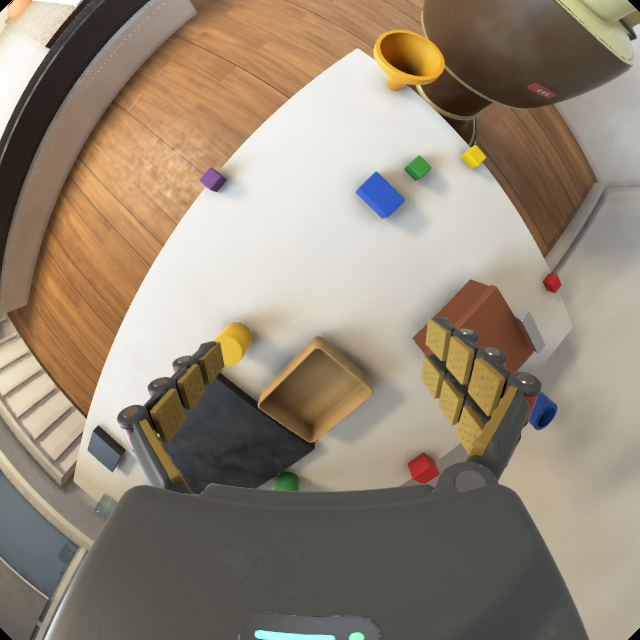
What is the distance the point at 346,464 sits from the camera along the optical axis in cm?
54.6

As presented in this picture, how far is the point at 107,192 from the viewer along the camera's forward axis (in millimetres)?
1006

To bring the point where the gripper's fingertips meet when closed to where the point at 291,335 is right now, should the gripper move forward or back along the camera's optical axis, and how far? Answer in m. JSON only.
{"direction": "forward", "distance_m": 0.282}

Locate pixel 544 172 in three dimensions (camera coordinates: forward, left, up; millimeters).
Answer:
(947, -1241, 815)

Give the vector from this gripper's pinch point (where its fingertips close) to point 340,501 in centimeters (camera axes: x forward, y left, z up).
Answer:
(-12.1, -0.2, -1.7)

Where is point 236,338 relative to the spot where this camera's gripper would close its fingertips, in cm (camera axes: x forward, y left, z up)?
(22.1, 12.7, -0.7)

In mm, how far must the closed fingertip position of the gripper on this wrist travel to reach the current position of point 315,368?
305

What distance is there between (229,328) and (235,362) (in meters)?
0.056

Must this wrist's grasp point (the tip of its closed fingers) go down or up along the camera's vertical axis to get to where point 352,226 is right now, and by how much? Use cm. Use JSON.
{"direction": "up", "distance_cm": 16.5}

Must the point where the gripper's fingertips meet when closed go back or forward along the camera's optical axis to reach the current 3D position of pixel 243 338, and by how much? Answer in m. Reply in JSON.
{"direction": "forward", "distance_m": 0.240}

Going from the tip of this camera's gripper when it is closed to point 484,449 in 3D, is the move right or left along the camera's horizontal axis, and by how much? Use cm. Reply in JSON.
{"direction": "right", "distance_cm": 4.2}

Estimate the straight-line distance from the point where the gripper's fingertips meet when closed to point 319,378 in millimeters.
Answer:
315

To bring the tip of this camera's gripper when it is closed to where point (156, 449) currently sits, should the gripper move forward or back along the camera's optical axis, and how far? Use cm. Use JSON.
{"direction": "back", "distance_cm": 9.5}

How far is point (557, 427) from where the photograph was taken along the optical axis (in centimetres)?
62.0

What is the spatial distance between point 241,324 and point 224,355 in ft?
0.218

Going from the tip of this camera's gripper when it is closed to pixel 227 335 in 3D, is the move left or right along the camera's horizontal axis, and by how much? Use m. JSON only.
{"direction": "left", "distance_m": 0.141}

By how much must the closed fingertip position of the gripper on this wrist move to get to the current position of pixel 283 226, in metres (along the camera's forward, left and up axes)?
(0.227, 0.058, 0.165)

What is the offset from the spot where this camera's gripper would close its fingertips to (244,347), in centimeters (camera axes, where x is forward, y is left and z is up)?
(23.4, 11.9, -2.2)

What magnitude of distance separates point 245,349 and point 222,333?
0.145ft

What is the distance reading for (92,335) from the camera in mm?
1261
